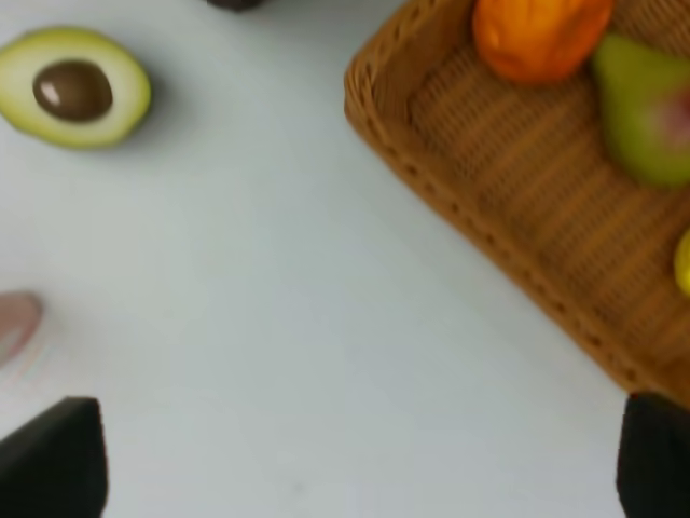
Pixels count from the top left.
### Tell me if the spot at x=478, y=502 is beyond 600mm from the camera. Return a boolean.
False

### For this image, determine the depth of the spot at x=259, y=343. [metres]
Approx. 0.375m.

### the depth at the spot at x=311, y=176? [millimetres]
Approx. 380mm.

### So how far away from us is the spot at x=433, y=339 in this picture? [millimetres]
Approx. 389mm.

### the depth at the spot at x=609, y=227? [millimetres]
Approx. 383mm.

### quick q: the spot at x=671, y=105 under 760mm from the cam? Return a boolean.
True

